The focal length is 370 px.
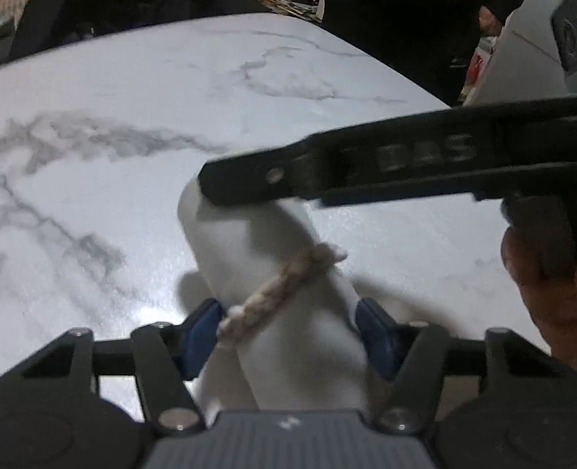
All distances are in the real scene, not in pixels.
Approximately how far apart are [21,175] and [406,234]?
286 millimetres

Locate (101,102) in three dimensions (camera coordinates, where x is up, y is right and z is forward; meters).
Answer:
(0.117, -0.169, 0.292)

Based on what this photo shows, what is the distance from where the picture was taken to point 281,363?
0.414ft

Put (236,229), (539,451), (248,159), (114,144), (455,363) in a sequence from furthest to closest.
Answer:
(114,144)
(236,229)
(248,159)
(455,363)
(539,451)

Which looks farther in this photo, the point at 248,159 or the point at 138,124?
the point at 138,124

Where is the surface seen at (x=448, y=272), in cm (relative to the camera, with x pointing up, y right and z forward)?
(-2.8, 11.3, 24.8)

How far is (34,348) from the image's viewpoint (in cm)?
14.9

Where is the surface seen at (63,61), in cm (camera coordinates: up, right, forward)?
(18.9, -25.2, 32.9)

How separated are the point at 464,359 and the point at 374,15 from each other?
938mm

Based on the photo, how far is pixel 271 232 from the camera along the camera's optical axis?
0.449 feet

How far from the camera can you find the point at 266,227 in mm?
137

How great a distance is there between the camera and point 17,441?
0.043 meters

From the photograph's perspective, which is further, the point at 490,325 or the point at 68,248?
the point at 490,325

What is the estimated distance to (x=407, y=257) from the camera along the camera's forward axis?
9.80 inches

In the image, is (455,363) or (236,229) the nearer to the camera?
(455,363)

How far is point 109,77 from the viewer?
1.054 feet

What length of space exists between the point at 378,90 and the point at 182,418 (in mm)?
437

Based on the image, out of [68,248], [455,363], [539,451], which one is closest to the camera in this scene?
[539,451]

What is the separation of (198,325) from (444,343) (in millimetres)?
76

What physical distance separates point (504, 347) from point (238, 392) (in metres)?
0.123

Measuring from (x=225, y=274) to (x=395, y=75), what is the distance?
1.467ft

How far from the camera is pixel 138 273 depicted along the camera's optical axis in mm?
196

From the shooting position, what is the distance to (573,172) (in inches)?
2.42
